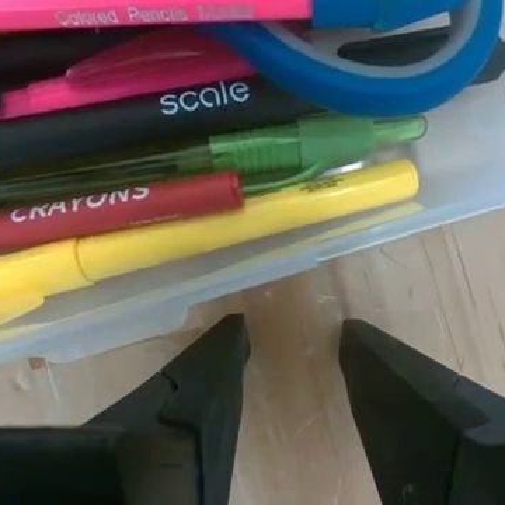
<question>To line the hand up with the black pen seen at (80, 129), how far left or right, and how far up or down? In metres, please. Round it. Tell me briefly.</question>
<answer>The offset is 0.04 m to the left and 0.05 m up.</answer>
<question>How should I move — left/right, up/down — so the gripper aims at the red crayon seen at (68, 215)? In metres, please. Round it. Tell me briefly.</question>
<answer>Shift it 0.05 m to the left and 0.03 m up.</answer>
